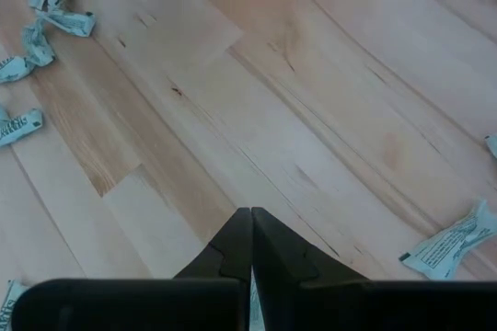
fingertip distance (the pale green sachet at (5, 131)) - 262 millimetres
